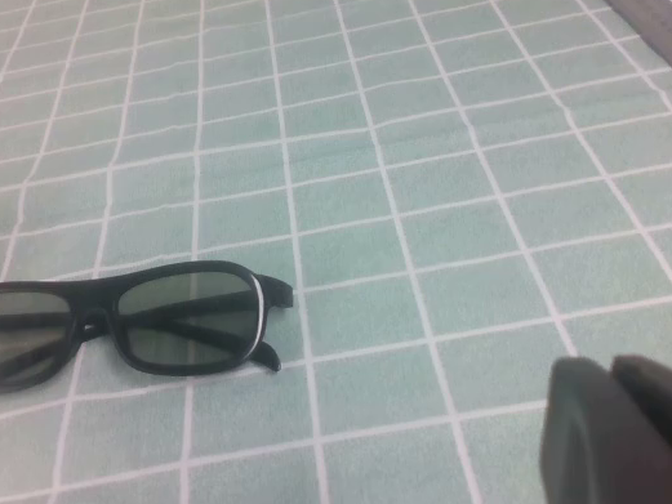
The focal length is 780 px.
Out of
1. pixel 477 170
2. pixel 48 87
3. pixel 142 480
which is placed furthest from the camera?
pixel 48 87

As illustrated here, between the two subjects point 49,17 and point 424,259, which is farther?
point 49,17

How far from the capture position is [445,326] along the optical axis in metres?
0.316

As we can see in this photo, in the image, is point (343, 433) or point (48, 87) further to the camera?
point (48, 87)

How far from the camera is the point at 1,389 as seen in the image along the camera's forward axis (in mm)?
324

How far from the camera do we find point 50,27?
64.3 cm

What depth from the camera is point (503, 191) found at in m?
0.377

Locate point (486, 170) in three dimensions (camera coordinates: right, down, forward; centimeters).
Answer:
(7.4, -4.0, 39.1)

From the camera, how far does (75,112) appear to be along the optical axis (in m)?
0.518

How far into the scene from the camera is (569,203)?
14.25 inches

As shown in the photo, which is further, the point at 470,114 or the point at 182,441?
the point at 470,114

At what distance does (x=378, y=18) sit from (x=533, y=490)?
14.78 inches

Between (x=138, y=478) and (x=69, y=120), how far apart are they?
0.303 metres

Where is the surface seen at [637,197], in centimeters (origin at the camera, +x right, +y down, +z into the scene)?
(13.4, -2.4, 35.6)

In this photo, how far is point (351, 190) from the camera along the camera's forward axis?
0.398 m

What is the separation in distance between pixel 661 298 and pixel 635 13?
9.65 inches

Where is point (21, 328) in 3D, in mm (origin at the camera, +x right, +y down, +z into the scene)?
(-140, 34, 344)

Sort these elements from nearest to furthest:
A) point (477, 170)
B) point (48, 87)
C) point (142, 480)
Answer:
point (142, 480)
point (477, 170)
point (48, 87)

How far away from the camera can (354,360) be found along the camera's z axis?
1.018 ft

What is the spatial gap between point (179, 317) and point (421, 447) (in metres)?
0.122

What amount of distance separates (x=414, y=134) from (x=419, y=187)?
49 millimetres

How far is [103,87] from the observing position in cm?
54.1

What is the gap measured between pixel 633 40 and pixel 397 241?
0.209 m
